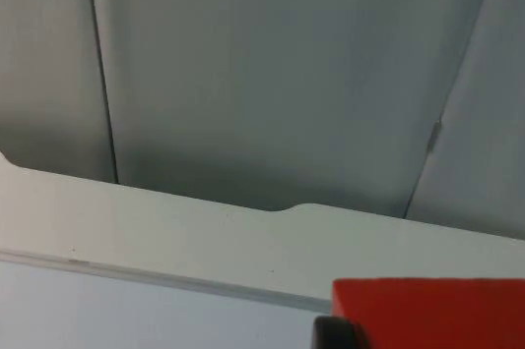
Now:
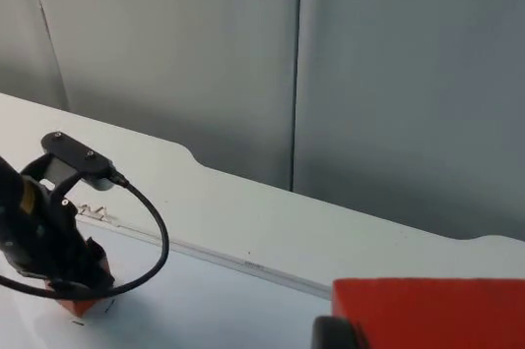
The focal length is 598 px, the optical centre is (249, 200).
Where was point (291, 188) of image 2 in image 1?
[116, 179]
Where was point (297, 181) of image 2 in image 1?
[122, 171]
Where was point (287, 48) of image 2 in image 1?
[88, 40]
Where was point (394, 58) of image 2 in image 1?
[193, 45]
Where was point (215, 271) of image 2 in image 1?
[38, 274]
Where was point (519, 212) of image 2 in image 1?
[323, 180]
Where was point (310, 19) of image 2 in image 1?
[107, 9]
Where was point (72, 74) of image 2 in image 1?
out of view
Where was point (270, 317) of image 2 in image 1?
[99, 311]
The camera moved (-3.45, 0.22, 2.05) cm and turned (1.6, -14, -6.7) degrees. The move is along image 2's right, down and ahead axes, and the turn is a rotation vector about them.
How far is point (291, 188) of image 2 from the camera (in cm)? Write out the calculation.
Same point in image 1: (116, 179)
Lens distortion: small
Corrected for the turn = (116, 179) rotated by (-1.6, 14, 6.7) degrees = (266, 189)
Parallax in x = 266 - 291 = -25 px
Pixels from centre = 266 - 249 = 17 px
Depth = (focal length × move right - pixels from centre × move ahead) / parallax = (598 × (-3.45) - 17 × 2.05) / (-25) = (-2063.1 - 34.85) / (-25) = -2097.95 / (-25) = 83.9 cm
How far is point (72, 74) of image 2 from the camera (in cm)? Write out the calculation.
Same point in image 1: out of view, so can't triangulate
Depth by eye ≈ 90.4 cm
